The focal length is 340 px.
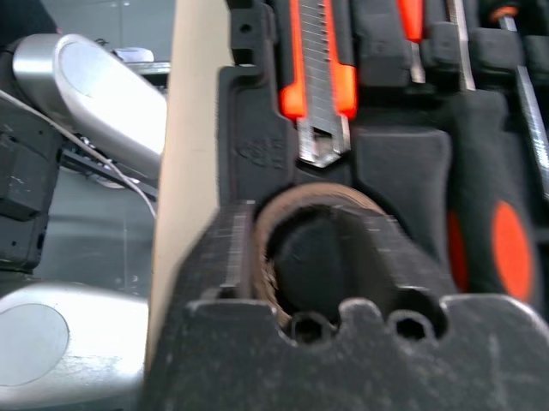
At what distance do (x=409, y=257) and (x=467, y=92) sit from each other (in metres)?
0.090

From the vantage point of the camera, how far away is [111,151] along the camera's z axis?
1.102 ft

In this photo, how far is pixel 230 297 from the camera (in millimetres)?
66

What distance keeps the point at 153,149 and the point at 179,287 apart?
0.320 metres

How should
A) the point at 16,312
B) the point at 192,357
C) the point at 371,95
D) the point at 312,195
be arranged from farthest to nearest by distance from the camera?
the point at 16,312
the point at 371,95
the point at 312,195
the point at 192,357

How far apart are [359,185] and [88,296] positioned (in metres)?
0.247

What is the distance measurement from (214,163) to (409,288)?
4.02 inches

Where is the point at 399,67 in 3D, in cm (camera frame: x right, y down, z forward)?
(5.0, -5.4, 13.4)

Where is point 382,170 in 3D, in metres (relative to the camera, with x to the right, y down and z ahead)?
(0.039, -0.011, 0.120)

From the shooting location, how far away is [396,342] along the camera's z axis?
4.9cm

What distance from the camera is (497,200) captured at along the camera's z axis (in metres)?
0.113

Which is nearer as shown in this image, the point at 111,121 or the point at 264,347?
the point at 264,347

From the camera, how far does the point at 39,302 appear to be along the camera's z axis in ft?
0.792

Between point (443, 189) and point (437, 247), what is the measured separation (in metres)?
0.022

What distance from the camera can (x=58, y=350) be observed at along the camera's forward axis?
0.779 feet

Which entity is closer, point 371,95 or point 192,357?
point 192,357

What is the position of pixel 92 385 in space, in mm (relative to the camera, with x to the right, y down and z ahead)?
(-136, 138, 254)

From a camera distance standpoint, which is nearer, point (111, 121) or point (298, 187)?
point (298, 187)

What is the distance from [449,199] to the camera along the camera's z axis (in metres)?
0.120

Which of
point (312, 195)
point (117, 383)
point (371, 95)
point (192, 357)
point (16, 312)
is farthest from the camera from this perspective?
point (117, 383)

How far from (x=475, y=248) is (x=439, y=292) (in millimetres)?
61

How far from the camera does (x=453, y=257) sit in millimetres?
116

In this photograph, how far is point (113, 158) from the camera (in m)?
0.354
